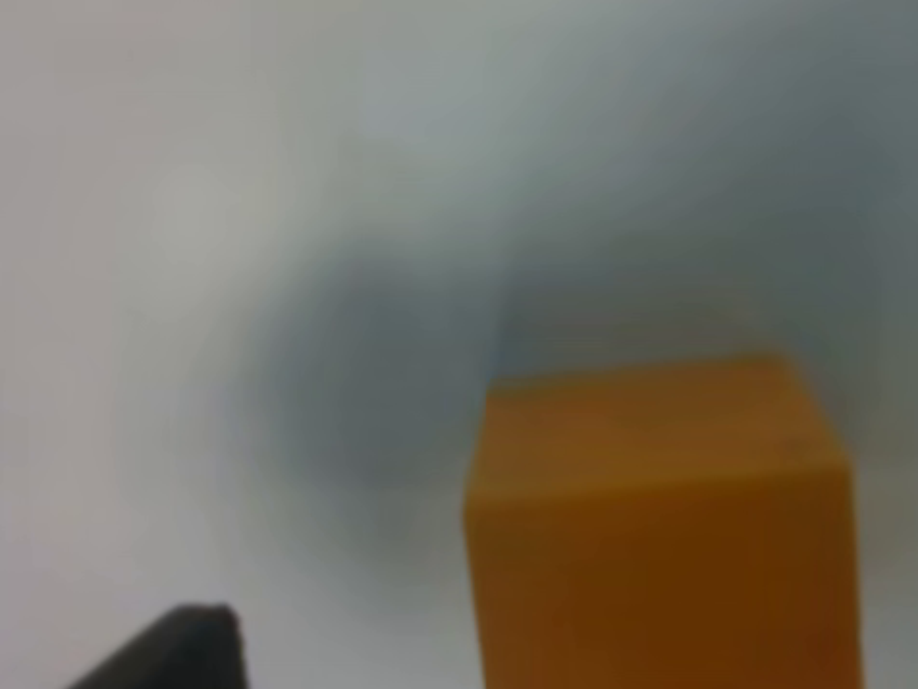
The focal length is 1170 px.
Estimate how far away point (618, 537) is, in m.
0.12
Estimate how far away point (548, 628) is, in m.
0.12
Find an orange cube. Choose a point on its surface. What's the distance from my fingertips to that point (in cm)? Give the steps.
Where the fingertips would meet: at (637, 645), depth ≈ 12.0 cm
Orange cube: at (662, 583), depth ≈ 12.1 cm
Ahead = object depth - fingertip depth = 12.1 - 12.0 = 0.1 cm
Right of the fingertips ≈ 0.3 cm
Down from the fingertips ≈ -0.6 cm
Total distance = √(ahead² + right² + down²) = √(0.1² + 0.3² + (-0.6)²) = 0.7 cm
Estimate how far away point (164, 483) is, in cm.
15.9
